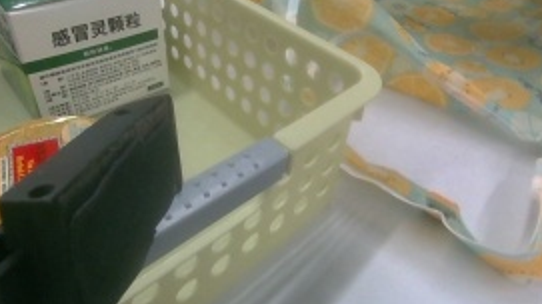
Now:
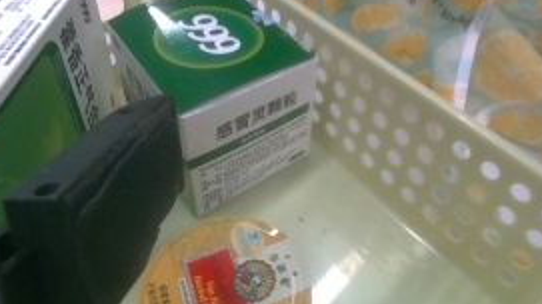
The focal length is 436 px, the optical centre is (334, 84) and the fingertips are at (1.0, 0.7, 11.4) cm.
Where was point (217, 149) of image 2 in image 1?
[55, 56]
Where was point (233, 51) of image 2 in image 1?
out of view
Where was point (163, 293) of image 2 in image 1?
out of view
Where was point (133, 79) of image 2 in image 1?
out of view
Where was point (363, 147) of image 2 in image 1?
[210, 70]
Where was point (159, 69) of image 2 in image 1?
out of view
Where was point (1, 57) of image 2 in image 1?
out of view
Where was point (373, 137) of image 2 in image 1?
[215, 57]
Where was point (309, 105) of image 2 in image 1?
[157, 31]
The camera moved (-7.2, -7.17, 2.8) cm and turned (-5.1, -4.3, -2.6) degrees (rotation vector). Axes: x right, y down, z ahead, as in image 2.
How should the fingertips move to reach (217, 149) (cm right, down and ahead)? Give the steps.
Same point in image 1: (55, 56)
Lens distortion: small
Without the rotation = (55, 56) rotated by (5.1, 4.3, 2.6) degrees = (99, 7)
Disparity in y = 7 − 149 = -142 px
Pixels from centre = 7 − 84 = -77 px
Depth = (focal length × move down − pixels from centre × move ahead) / disparity = (436 × (-7.17) − (-77) × 2.8) / (-142) = (-3126.12 − (-215.6)) / (-142) = -2910.52 / (-142) = 20.5 cm
Right of the camera = (x − centre x) × depth / focal length = (217 − 334) × 20.5 / 436 = -5.5 cm
Down from the camera = (y − centre y) × depth / focal length = (149 − 84) × 20.5 / 436 = 3.1 cm
Offset = (right, down, depth) − fingertips = (-5.5, 3.1, 20.5) − (1.0, 0.7, 11.4) = (-6.5, 2.4, 9.1) cm
If I closed now, would that point be between the fingertips? no
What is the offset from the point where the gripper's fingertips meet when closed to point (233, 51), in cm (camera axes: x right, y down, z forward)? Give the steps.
Same point in image 1: out of view, so can't triangulate
Depth by eye ≈ 21.4 cm
Right of the camera = (x − centre x) × depth / focal length = (233 − 334) × 21.4 / 436 = -5.0 cm
Down from the camera = (y − centre y) × depth / focal length = (51 − 84) × 21.4 / 436 = -1.6 cm
Offset = (right, down, depth) − fingertips = (-5.0, -1.6, 21.4) − (1.0, 0.7, 11.4) = (-6.0, -2.3, 10.0) cm
If I closed now, would that point be between the fingertips? no
